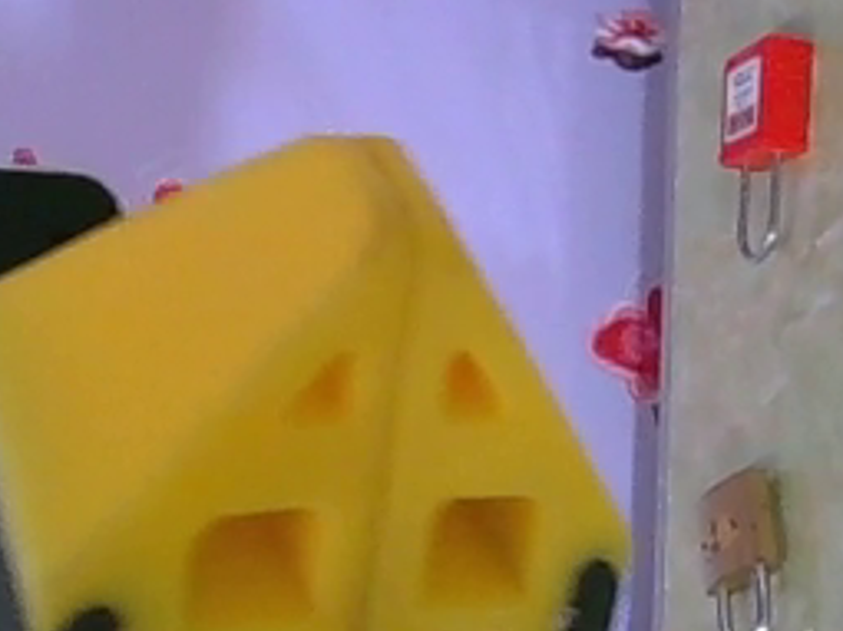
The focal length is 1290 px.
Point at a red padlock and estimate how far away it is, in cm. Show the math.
Location: (768, 80)
Opposite edges: (754, 259), (772, 35)
Span in the image = sqrt((772 - 754)**2 + (259 - 35)**2) = 225 px
Real span ~ 9.1 cm
Distance = focal length * real span / span in the image = 1290 * 9.1 / 225 = 52.2 cm
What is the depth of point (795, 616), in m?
0.488
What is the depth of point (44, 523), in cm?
8.7
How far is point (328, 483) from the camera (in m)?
0.092
